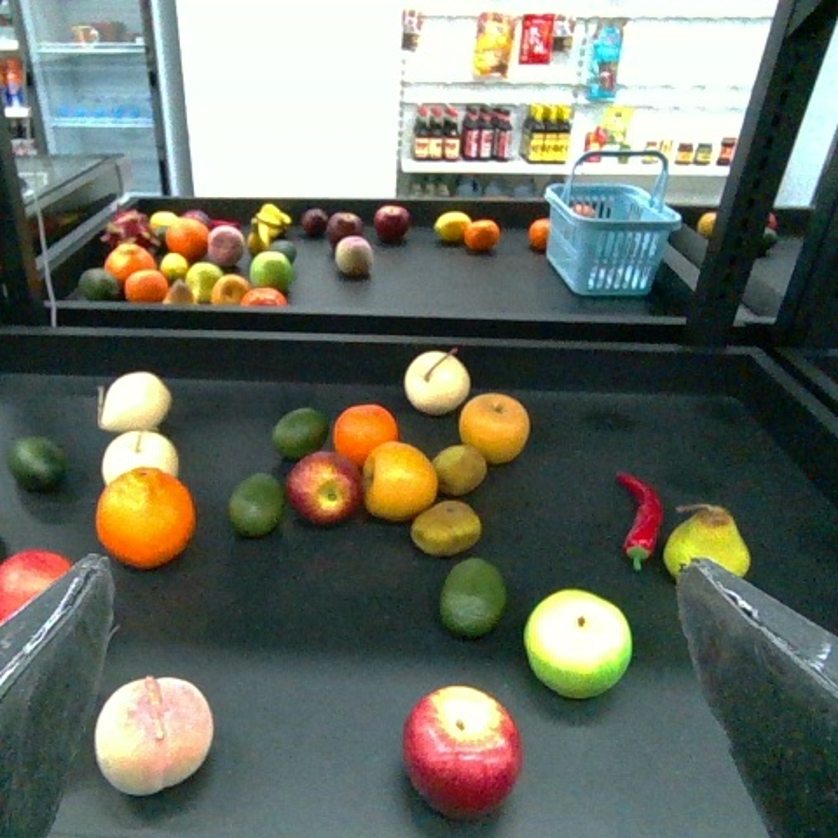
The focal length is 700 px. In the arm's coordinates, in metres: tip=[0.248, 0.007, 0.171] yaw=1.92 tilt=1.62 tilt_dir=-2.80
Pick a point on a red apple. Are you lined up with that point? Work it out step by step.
Red apple: at (463, 749)
Spot straight below the gripper: below the picture
Gap right in the picture ≈ 0.074 m
Gap up in the picture ≈ 0.241 m
Picture right, in the arm's axes = (cos(yaw), sin(yaw)) = (cos(1.92), sin(1.92)) = (-0.342, 0.940)
Picture up, in the arm's axes = (-sin(yaw), cos(yaw)) = (-0.940, -0.342)
Move = gap right × picture right + gap up × picture up = 0.074 × (-0.342, 0.940) + 0.241 × (-0.940, -0.342) = (-0.252, -0.013) m
Target = tip + move = (0.248, 0.007) + (-0.252, -0.013) = (-0.004, -0.006) m
Distance to move = √((-0.252)² + (-0.013)²) = 0.252 m
Lined up (within 0.02 m)? 0.252 ≥ 0.02, so no
